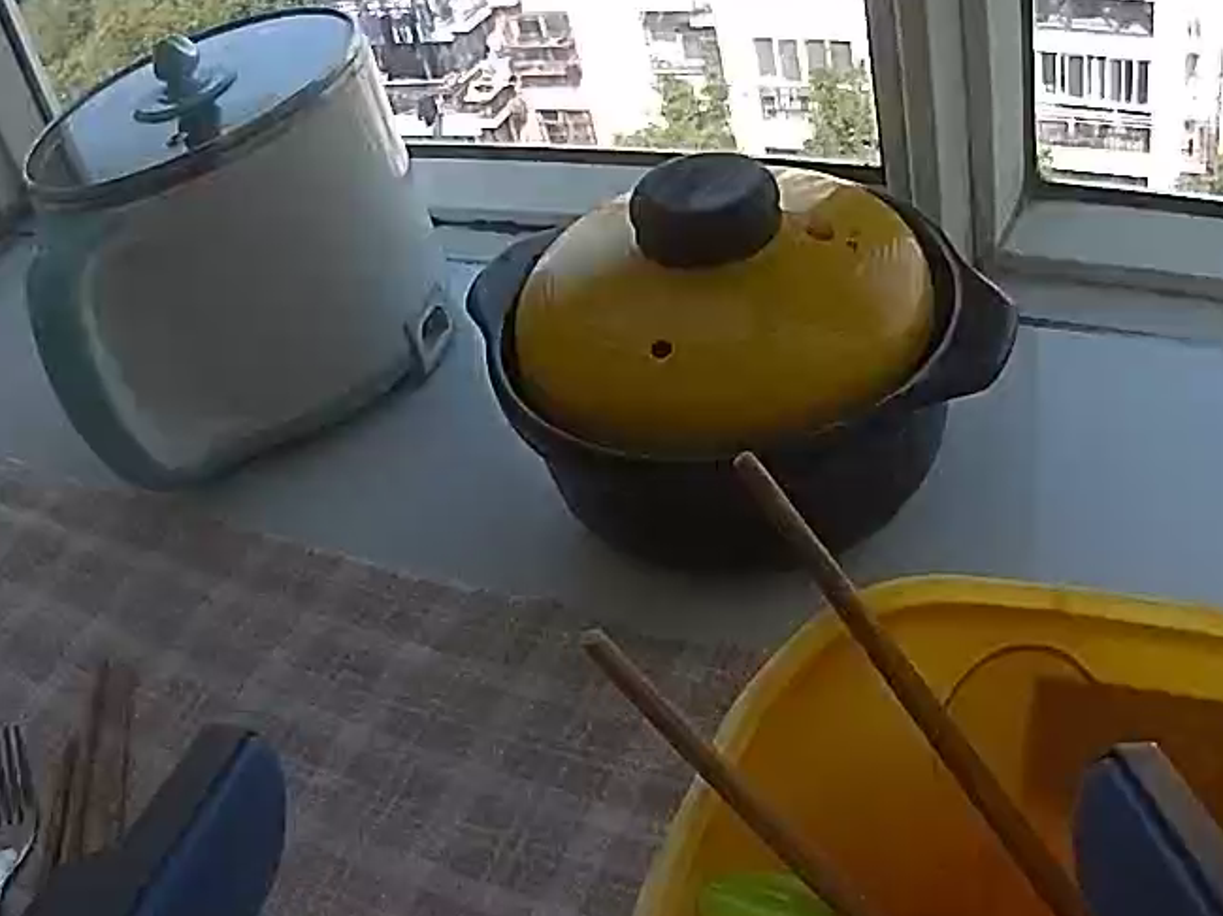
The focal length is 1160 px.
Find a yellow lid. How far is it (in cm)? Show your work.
Location: (726, 310)
Endpoints: (517, 303), (933, 303)
Size in pixels = 933 - 517 = 416 px
True size ≈ 14.2 cm
Depth = focal length × true size / size in pixels = 1160 × 14.2 / 416 = 39.6 cm
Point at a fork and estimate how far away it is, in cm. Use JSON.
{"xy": [2, 751], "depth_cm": 39.6}
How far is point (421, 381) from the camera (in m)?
0.528
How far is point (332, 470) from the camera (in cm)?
49.0
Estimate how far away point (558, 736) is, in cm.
36.6
